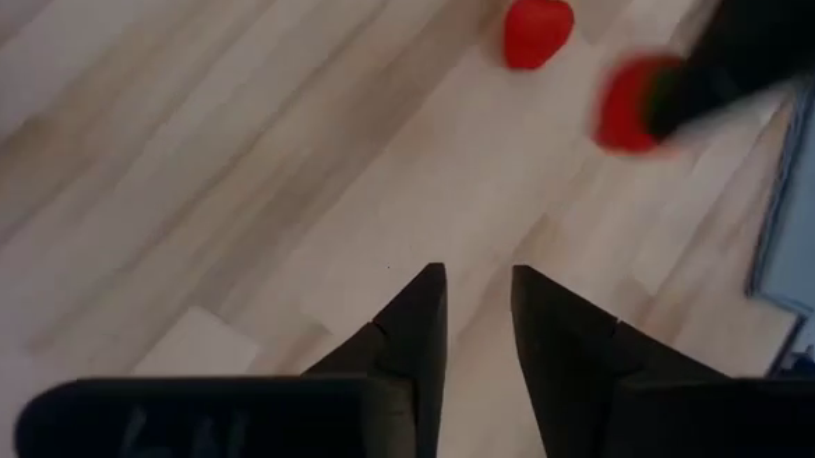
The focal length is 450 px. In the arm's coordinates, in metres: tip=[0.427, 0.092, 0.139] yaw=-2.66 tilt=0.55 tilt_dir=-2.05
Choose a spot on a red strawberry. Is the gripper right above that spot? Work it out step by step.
Red strawberry: at (540, 16)
Spot straight below the gripper: (332, 235)
Error right in the image ≈ 0.109 m
Error up in the image ≈ 0.122 m
Image right, in the arm's axes = (cos(yaw), sin(yaw)) = (cos(-2.66), sin(-2.66)) = (-0.886, -0.463)
Image up, in the arm's axes = (-sin(yaw), cos(yaw)) = (0.463, -0.886)
Move = error right * image right + error up * image up = 0.109 * (-0.886, -0.463) + 0.122 * (0.463, -0.886) = (-0.040, -0.159) m
Target = tip + move = (0.427, 0.092) + (-0.040, -0.159) = (0.387, -0.067) m
Length of the move = sqrt((-0.040)^2 + (-0.159)^2) = 0.164 m
Lined up (within 0.02 m)? 0.164 >= 0.02, so no
